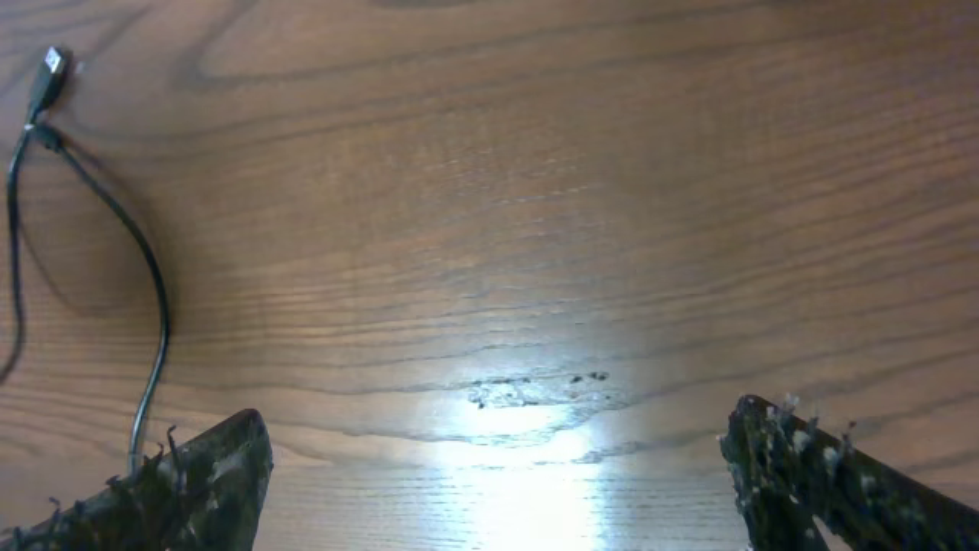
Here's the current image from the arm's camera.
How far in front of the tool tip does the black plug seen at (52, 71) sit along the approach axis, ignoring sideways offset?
0.265 metres.
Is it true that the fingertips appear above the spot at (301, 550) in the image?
Yes.
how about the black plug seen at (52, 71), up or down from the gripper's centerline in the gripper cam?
Up.
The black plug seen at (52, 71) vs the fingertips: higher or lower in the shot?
Higher.
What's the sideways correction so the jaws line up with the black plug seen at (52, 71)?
Left by 0.277 metres.
